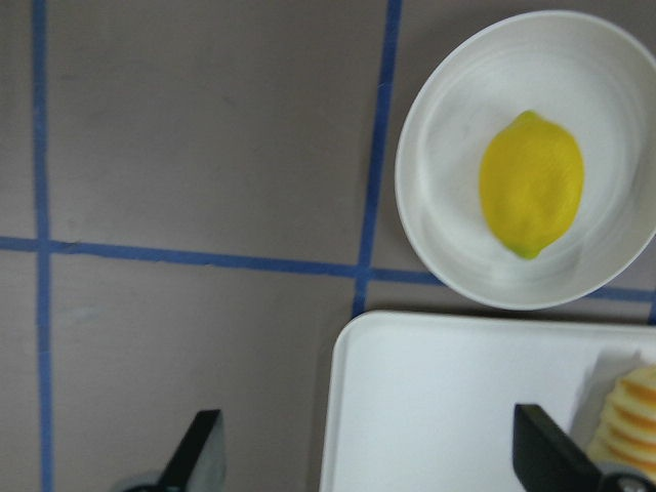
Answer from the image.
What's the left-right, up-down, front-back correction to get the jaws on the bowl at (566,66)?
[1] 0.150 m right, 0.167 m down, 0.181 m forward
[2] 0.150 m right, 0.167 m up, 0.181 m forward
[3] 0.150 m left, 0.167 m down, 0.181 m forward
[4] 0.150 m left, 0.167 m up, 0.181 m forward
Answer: 2
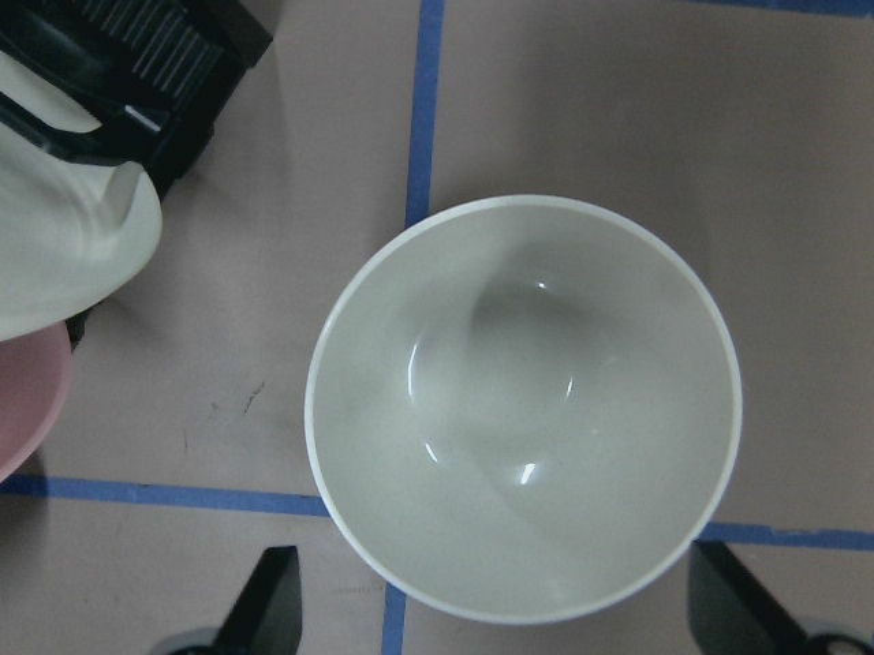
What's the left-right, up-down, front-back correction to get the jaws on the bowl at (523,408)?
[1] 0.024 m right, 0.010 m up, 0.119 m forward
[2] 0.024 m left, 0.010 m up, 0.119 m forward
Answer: 1
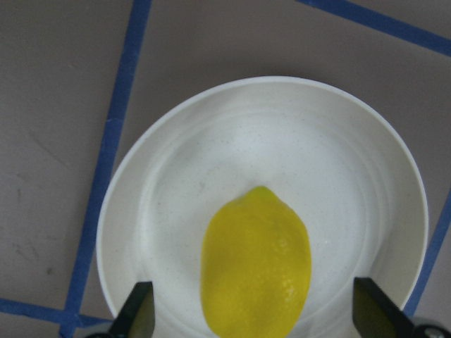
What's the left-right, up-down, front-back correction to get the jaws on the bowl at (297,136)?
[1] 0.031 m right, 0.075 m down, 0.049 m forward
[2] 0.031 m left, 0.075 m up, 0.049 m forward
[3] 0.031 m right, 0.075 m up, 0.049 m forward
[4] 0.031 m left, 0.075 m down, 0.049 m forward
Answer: 3
